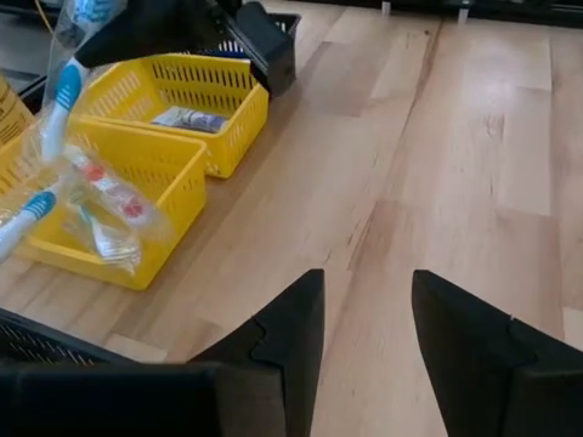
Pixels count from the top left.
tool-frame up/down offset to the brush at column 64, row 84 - up by 5 cm
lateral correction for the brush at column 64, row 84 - left
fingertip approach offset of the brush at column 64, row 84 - 15 cm
